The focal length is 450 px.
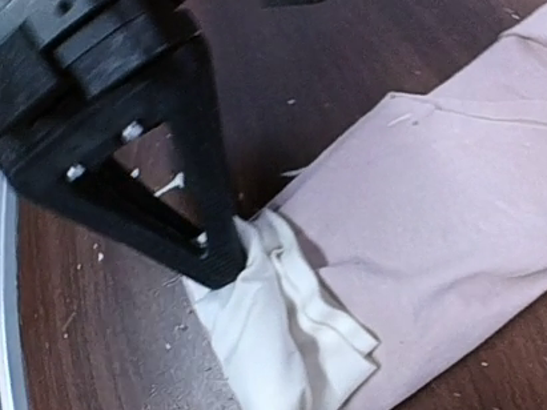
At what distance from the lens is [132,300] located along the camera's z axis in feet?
0.603

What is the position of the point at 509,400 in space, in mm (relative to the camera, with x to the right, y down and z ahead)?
(74, 62, 120)

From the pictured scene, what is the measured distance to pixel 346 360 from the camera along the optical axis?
139 millimetres

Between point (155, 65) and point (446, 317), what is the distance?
11.5 centimetres

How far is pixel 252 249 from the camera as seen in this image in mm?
157

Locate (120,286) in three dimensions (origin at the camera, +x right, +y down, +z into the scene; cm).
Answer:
(-6.8, 3.5, 18.9)

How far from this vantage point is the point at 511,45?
0.550 ft

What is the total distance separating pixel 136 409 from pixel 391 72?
17.6 centimetres

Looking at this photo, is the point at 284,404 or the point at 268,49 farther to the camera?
the point at 268,49

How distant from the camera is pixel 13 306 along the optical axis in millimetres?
209

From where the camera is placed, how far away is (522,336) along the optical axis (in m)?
0.127

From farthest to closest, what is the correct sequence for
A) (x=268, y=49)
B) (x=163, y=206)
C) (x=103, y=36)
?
(x=268, y=49) → (x=163, y=206) → (x=103, y=36)

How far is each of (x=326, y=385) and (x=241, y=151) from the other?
104 millimetres

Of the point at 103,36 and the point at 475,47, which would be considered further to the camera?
the point at 475,47

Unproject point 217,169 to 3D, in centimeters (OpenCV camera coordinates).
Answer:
(-1.7, -1.0, 13.3)

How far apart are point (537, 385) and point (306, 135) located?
0.130 meters

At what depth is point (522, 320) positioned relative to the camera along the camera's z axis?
0.424ft

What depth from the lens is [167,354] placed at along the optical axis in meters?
0.168

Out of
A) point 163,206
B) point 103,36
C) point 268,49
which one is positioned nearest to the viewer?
point 103,36

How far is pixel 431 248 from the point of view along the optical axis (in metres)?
0.146

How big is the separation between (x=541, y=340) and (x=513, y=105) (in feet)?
0.292

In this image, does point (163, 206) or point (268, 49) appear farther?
point (268, 49)

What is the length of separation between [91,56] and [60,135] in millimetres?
36
